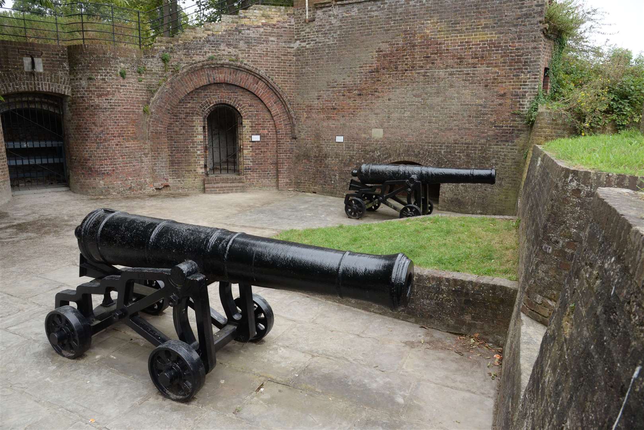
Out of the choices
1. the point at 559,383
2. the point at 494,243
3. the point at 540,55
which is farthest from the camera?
the point at 540,55

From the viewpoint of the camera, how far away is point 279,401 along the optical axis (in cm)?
353

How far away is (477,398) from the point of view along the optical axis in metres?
3.65

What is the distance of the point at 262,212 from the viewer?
10.6 meters

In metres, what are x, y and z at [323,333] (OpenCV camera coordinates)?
(0.01, 1.22, 4.70)

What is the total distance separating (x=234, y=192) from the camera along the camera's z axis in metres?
13.7

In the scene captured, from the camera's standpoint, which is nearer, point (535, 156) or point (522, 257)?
point (522, 257)

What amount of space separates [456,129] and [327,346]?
8147mm

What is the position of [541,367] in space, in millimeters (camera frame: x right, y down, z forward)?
(1027, 713, 2141)

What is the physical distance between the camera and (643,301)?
1.27 m

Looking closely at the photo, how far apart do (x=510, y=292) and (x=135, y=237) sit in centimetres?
346

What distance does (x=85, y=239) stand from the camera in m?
4.08

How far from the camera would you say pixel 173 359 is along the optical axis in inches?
139

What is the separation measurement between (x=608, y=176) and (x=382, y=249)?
138 inches

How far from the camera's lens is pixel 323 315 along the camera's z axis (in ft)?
16.9

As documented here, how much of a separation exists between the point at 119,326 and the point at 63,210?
710cm

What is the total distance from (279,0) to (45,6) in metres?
11.7

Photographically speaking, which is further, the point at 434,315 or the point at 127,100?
the point at 127,100

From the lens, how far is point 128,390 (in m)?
3.64

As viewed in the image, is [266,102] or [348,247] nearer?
[348,247]

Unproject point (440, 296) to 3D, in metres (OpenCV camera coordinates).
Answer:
(1.24, 0.84, 4.75)

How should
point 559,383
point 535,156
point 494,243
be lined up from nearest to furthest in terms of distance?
1. point 559,383
2. point 494,243
3. point 535,156

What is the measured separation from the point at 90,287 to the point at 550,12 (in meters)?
10.7
